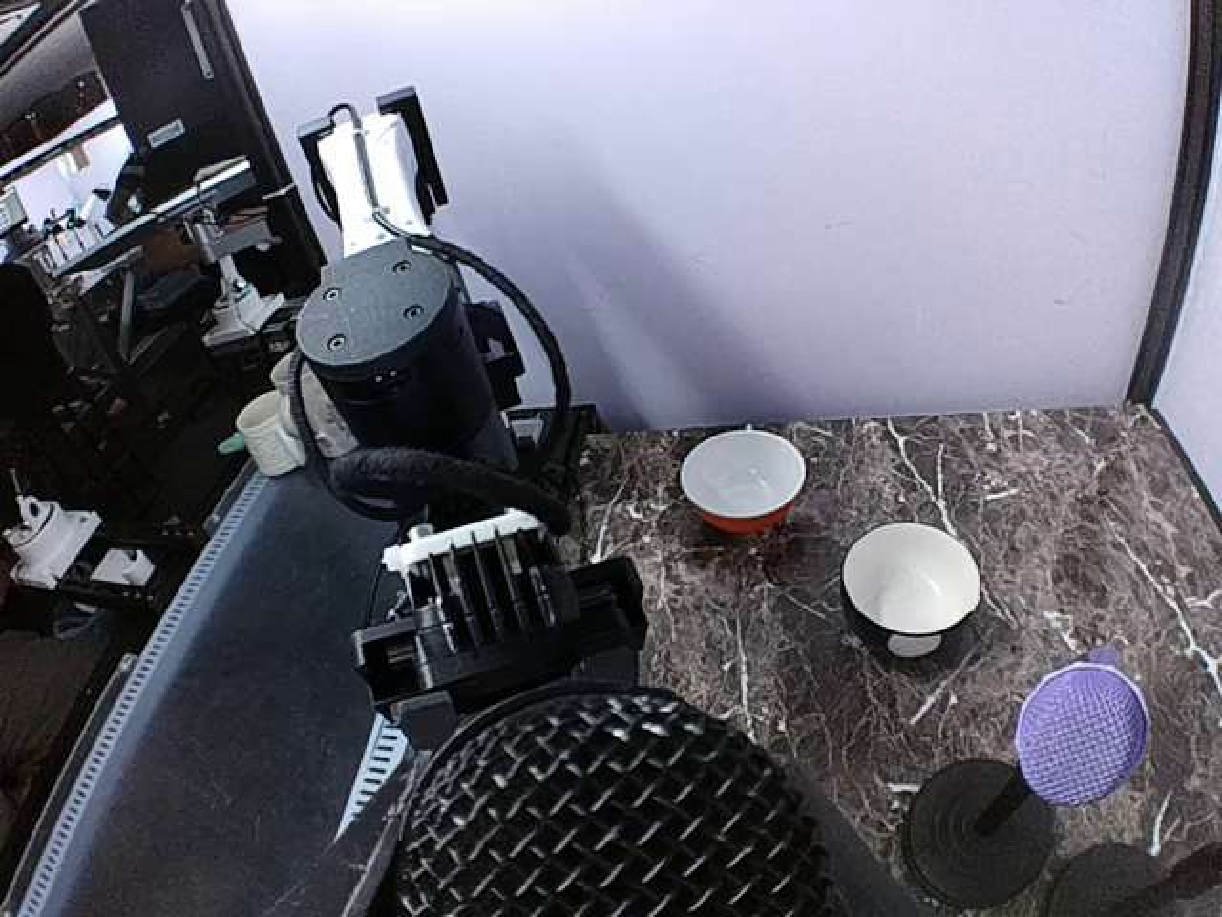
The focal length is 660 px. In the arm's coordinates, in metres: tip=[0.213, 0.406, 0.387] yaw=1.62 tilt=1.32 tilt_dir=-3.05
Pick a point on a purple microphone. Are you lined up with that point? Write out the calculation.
Purple microphone: at (978, 830)
Going straight down, the gripper lands at: (595, 792)
Gap right in the picture ≈ 0.195 m
Gap up in the picture ≈ 0.059 m (as if seen from straight overhead; perspective puts the point's pixel below the landing spot)
Picture right, in the arm's axes = (cos(yaw), sin(yaw)) = (cos(1.62), sin(1.62)) = (-0.049, 0.999)
Picture up, in the arm's axes = (-sin(yaw), cos(yaw)) = (-0.999, -0.049)
Move = gap right × picture right + gap up × picture up = 0.195 × (-0.049, 0.999) + 0.059 × (-0.999, -0.049) = (-0.068, 0.192) m
New position = tip + move = (0.213, 0.406) + (-0.068, 0.192) = (0.145, 0.598) m
Distance to move = √((-0.068)² + 0.192²) = 0.204 m
Lined up (within 0.02 m)? 0.204 ≥ 0.02, so no
